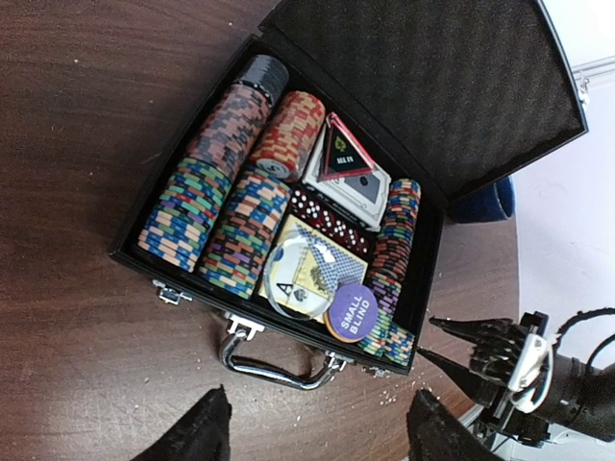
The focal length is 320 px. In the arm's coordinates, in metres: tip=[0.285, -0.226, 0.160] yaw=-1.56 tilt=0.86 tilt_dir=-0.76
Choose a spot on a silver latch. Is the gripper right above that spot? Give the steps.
Silver latch: at (169, 295)
Where the gripper would land: (185, 339)
Gap right in the image ~ -0.018 m
Gap up in the image ~ 0.032 m
Image right, in the arm's axes = (cos(yaw), sin(yaw)) = (cos(-1.56), sin(-1.56)) = (0.011, -1.000)
Image up, in the arm's axes = (-sin(yaw), cos(yaw)) = (1.000, 0.011)
Move = gap right * image right + gap up * image up = -0.018 * (0.011, -1.000) + 0.032 * (1.000, 0.011) = (0.032, 0.018) m
Goal = tip + move = (0.285, -0.226) + (0.032, 0.018) = (0.317, -0.208) m
Length of the move = sqrt(0.032**2 + 0.018**2) = 0.037 m
Lined up (within 0.02 m)? 0.037 >= 0.02, so no
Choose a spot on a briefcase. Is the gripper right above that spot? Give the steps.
Briefcase: at (455, 91)
Where the gripper would land: (185, 339)
Gap right in the image ~ 0.192 m
Gap up in the image ~ 0.220 m
Image right, in the arm's axes = (cos(yaw), sin(yaw)) = (cos(-1.56), sin(-1.56)) = (0.011, -1.000)
Image up, in the arm's axes = (-sin(yaw), cos(yaw)) = (1.000, 0.011)
Move = gap right * image right + gap up * image up = 0.192 * (0.011, -1.000) + 0.220 * (1.000, 0.011) = (0.222, -0.190) m
Goal = tip + move = (0.285, -0.226) + (0.222, -0.190) = (0.507, -0.416) m
Length of the move = sqrt(0.222**2 + (-0.190)**2) = 0.292 m
Lined up (within 0.02 m)? 0.292 >= 0.02, so no
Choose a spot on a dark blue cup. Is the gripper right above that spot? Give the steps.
Dark blue cup: at (492, 204)
Where the gripper would land: (185, 339)
Gap right in the image ~ 0.350 m
Gap up in the image ~ 0.144 m
Image right, in the arm's axes = (cos(yaw), sin(yaw)) = (cos(-1.56), sin(-1.56)) = (0.011, -1.000)
Image up, in the arm's axes = (-sin(yaw), cos(yaw)) = (1.000, 0.011)
Move = gap right * image right + gap up * image up = 0.350 * (0.011, -1.000) + 0.144 * (1.000, 0.011) = (0.148, -0.348) m
Goal = tip + move = (0.285, -0.226) + (0.148, -0.348) = (0.433, -0.574) m
Length of the move = sqrt(0.148**2 + (-0.348)**2) = 0.378 m
Lined up (within 0.02 m)? 0.378 >= 0.02, so no
